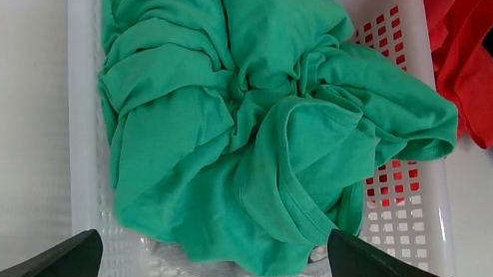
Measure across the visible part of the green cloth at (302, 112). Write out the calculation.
Actual span ~ 24.5 cm
Opposite edges: (104, 112), (456, 112)
Span in the image = 456 - 104 = 352 px
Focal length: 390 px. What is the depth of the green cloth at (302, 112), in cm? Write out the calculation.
Distance = focal length * actual span / span in the image = 390 * 24.5 / 352 = 27.1 cm
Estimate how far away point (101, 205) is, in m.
0.254
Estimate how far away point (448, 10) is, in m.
0.385
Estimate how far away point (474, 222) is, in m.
0.424
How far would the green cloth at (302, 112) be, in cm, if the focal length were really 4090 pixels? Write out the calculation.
Distance = focal length * actual span / span in the image = 4090 * 24.5 / 352 = 284.7 cm
